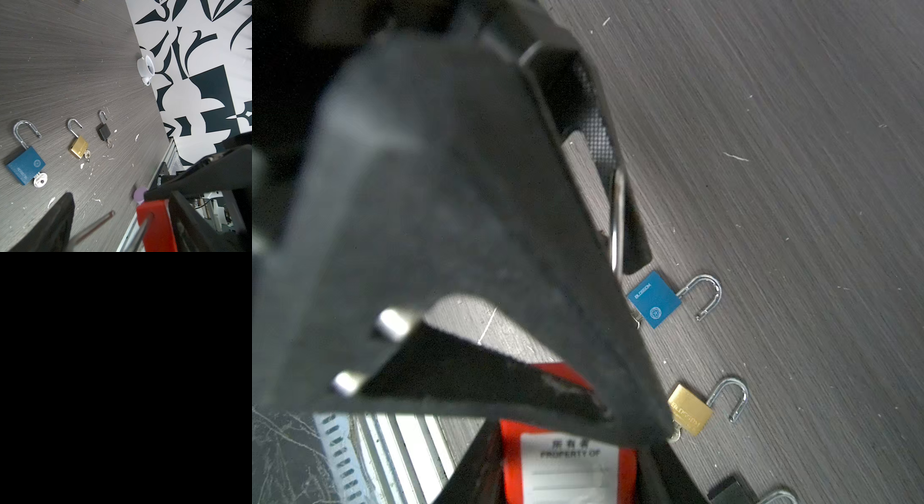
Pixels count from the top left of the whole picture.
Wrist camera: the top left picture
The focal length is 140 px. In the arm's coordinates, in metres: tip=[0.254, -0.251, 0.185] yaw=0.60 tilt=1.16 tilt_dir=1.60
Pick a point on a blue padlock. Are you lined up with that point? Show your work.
Blue padlock: pixel (26, 166)
Going straight down, the gripper lands at: (19, 195)
Gap right in the picture ≈ -0.006 m, after correcting for the viewing angle (in raw pixels, the point is right of the landing spot)
Gap up in the picture ≈ 0.033 m
Picture right, in the arm's axes = (cos(yaw), sin(yaw)) = (cos(0.60), sin(0.60)) = (0.825, 0.565)
Picture up, in the arm's axes = (-sin(yaw), cos(yaw)) = (-0.565, 0.825)
Move = gap right * picture right + gap up * picture up = -0.006 * (0.825, 0.565) + 0.033 * (-0.565, 0.825) = (-0.024, 0.024) m
New position = tip + move = (0.254, -0.251) + (-0.024, 0.024) = (0.230, -0.227) m
Length of the move = sqrt((-0.024)^2 + 0.024^2) = 0.034 m
Lined up (within 0.02 m)? 0.034 >= 0.02, so no
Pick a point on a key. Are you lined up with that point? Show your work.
Key: pixel (40, 179)
Going straight down, the gripper lands at: (19, 195)
Gap right in the picture ≈ 0.020 m
Gap up in the picture ≈ 0.018 m
Picture right, in the arm's axes = (cos(yaw), sin(yaw)) = (cos(0.60), sin(0.60)) = (0.825, 0.565)
Picture up, in the arm's axes = (-sin(yaw), cos(yaw)) = (-0.565, 0.825)
Move = gap right * picture right + gap up * picture up = 0.020 * (0.825, 0.565) + 0.018 * (-0.565, 0.825) = (0.006, 0.026) m
New position = tip + move = (0.254, -0.251) + (0.006, 0.026) = (0.260, -0.225) m
Length of the move = sqrt(0.006^2 + 0.026^2) = 0.027 m
Lined up (within 0.02 m)? 0.027 >= 0.02, so no
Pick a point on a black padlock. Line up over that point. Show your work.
Black padlock: pixel (104, 131)
Going straight down, the gripper lands at: (19, 195)
Gap right in the picture ≈ 0.143 m
Gap up in the picture ≈ 0.123 m
Picture right, in the arm's axes = (cos(yaw), sin(yaw)) = (cos(0.60), sin(0.60)) = (0.825, 0.565)
Picture up, in the arm's axes = (-sin(yaw), cos(yaw)) = (-0.565, 0.825)
Move = gap right * picture right + gap up * picture up = 0.143 * (0.825, 0.565) + 0.123 * (-0.565, 0.825) = (0.048, 0.182) m
New position = tip + move = (0.254, -0.251) + (0.048, 0.182) = (0.302, -0.069) m
Length of the move = sqrt(0.048^2 + 0.182^2) = 0.188 m
Lined up before moving (within 0.02 m)? 0.188 >= 0.02, so no
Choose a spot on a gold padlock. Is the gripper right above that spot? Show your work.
Gold padlock: pixel (80, 149)
Going straight down, the gripper lands at: (19, 195)
Gap right in the picture ≈ 0.082 m
Gap up in the picture ≈ 0.071 m
Picture right, in the arm's axes = (cos(yaw), sin(yaw)) = (cos(0.60), sin(0.60)) = (0.825, 0.565)
Picture up, in the arm's axes = (-sin(yaw), cos(yaw)) = (-0.565, 0.825)
Move = gap right * picture right + gap up * picture up = 0.082 * (0.825, 0.565) + 0.071 * (-0.565, 0.825) = (0.028, 0.105) m
New position = tip + move = (0.254, -0.251) + (0.028, 0.105) = (0.282, -0.146) m
Length of the move = sqrt(0.028^2 + 0.105^2) = 0.109 m
Lined up (within 0.02 m)? 0.109 >= 0.02, so no
